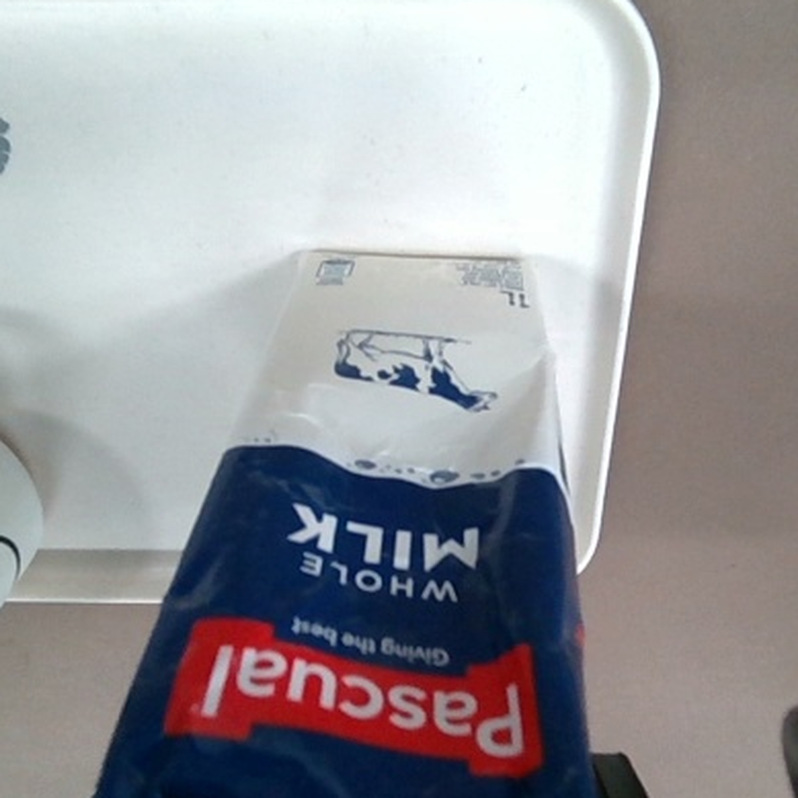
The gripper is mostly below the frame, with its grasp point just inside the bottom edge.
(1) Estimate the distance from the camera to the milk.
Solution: That's 0.138 m.
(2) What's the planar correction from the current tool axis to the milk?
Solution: I'd say 0.003 m to the right and 0.042 m up.
